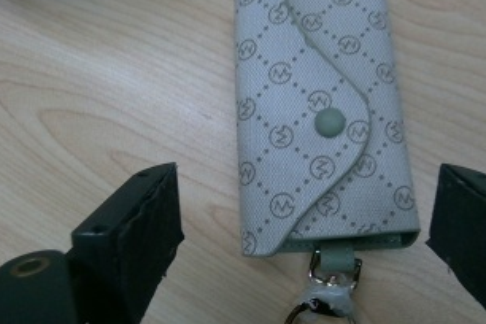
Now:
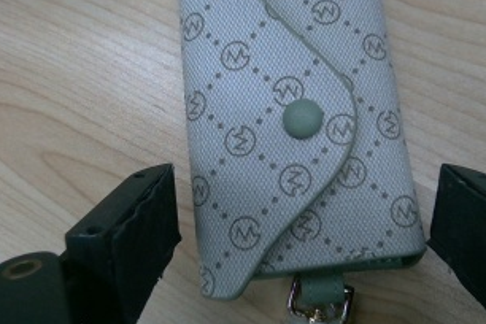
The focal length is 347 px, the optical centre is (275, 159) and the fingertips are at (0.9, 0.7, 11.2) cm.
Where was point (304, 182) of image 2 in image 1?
[329, 169]
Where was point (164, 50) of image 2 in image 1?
[212, 71]
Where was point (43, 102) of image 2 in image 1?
[112, 111]
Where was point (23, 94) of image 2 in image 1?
[95, 105]
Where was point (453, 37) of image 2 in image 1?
[440, 63]
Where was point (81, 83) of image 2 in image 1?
[144, 96]
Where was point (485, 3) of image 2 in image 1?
[464, 38]
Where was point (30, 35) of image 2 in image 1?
[102, 59]
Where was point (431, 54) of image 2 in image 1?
[424, 76]
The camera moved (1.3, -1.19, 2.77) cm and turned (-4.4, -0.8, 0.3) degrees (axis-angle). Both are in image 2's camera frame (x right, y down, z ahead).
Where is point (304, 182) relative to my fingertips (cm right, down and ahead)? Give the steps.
In image 1: (329, 169)
Lens distortion: small
Corrected for the turn = (329, 169) rotated by (4.4, 0.8, -0.3) degrees = (334, 142)
Parallax in y = 142 - 182 = -40 px
Pixels from centre = 142 - 159 = -17 px
Depth = (focal length * move down - pixels from centre * move ahead) / parallax = (347 * (-1.19) - (-17) * 2.77) / (-40) = (-412.93 - (-47.09)) / (-40) = -365.84 / (-40) = 9.1 cm
Right of the camera = (x - centre x) * depth / focal length = (304 - 275) * 9.1 / 347 = 0.8 cm
Down from the camera = (y - centre y) * depth / focal length = (182 - 159) * 9.1 / 347 = 0.6 cm
Offset = (right, down, depth) - fingertips = (0.8, 0.6, 9.1) - (0.9, 0.7, 11.2) = (-0.1, -0.1, -2.1) cm
Is that point where the fingertips would close? yes
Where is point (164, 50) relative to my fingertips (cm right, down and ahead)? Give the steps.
In image 1: (212, 71)
Lens distortion: small
Corrected for the turn = (212, 71) rotated by (4.4, 0.8, -0.3) degrees = (215, 43)
Parallax in x = 215 - 164 = 51 px
Pixels from centre = 215 - 275 = -60 px
Depth = (focal length * move right - pixels from centre * move ahead) / parallax = (347 * 1.3 - (-60) * 2.77) / 51 = (451.1 - (-166.2)) / 51 = 617.3 / 51 = 12.1 cm
Right of the camera = (x - centre x) * depth / focal length = (164 - 275) * 12.1 / 347 = -3.9 cm
Down from the camera = (y - centre y) * depth / focal length = (50 - 159) * 12.1 / 347 = -3.8 cm
Offset = (right, down, depth) - fingertips = (-3.9, -3.8, 12.1) - (0.9, 0.7, 11.2) = (-4.8, -4.5, 0.9) cm
Is that point where the fingertips would close? no
